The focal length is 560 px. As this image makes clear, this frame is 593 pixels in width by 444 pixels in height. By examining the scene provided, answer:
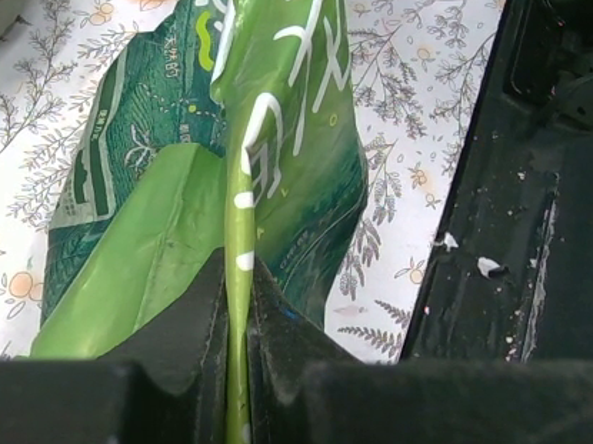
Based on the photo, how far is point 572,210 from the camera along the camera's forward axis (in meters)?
0.38

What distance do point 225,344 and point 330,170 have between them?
0.10 m

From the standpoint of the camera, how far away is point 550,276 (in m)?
0.36

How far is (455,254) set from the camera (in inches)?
13.74

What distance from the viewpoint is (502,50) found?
1.363 ft

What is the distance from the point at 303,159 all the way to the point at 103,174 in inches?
3.73

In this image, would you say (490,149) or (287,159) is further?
(490,149)

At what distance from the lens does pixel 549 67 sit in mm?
411

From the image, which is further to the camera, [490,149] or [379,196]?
[490,149]

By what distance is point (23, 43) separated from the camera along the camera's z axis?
31.4cm

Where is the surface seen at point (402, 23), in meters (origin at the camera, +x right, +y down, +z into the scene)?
(0.074, -0.140, 0.397)

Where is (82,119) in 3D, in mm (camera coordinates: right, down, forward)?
(-123, -59, 309)

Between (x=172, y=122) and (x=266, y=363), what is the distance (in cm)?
14.2

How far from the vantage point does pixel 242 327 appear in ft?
0.34

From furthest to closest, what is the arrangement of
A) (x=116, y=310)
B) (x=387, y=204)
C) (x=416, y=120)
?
(x=416, y=120), (x=387, y=204), (x=116, y=310)

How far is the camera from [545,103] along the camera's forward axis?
1.319ft

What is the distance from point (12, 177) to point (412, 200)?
232 mm

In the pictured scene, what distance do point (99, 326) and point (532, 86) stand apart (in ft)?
1.17

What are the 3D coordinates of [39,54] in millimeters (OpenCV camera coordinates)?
(-152, -99, 314)

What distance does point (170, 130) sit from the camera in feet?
0.67

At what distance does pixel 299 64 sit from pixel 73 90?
220 millimetres

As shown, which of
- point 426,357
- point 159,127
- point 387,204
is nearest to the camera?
point 159,127
